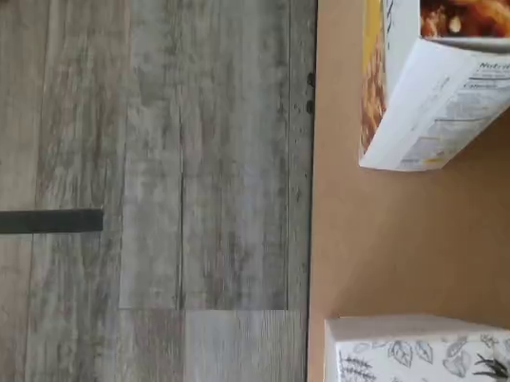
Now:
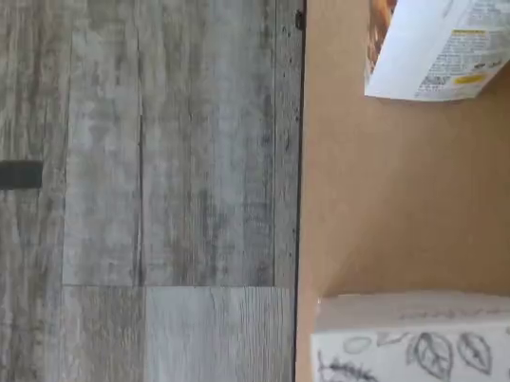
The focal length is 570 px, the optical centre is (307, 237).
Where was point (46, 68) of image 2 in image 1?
[106, 136]
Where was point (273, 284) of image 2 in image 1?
[287, 307]
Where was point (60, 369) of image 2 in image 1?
[116, 376]
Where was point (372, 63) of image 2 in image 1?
[365, 148]
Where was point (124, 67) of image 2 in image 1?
[169, 135]
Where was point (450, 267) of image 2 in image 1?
[424, 295]
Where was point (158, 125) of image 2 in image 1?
[195, 181]
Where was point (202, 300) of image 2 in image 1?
[230, 321]
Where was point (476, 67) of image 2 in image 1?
[438, 154]
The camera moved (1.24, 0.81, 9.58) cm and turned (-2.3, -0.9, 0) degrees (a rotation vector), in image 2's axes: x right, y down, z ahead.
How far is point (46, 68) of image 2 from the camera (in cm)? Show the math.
Match in image 1: (106, 136)
Lens distortion: small
Corrected for the turn = (106, 136) rotated by (2.3, 0.9, 0) degrees = (114, 113)
Disparity in x = 114 - 46 = 68 px
Pixels from centre = 114 - 307 = -193 px
Depth = (focal length * move right - pixels from centre * move ahead) / disparity = (570 * 1.24 - (-193) * 9.58) / 68 = (706.8 - (-1848.94)) / 68 = 2555.74 / 68 = 37.6 cm
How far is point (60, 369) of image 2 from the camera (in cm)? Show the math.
Match in image 1: (116, 376)
Lens distortion: small
Corrected for the turn = (116, 376) rotated by (2.3, 0.9, 0) degrees = (128, 351)
Disparity in x = 128 - 60 = 68 px
Pixels from centre = 128 - 307 = -179 px
Depth = (focal length * move right - pixels from centre * move ahead) / disparity = (570 * 1.24 - (-179) * 9.58) / 68 = (706.8 - (-1714.82)) / 68 = 2421.62 / 68 = 35.6 cm
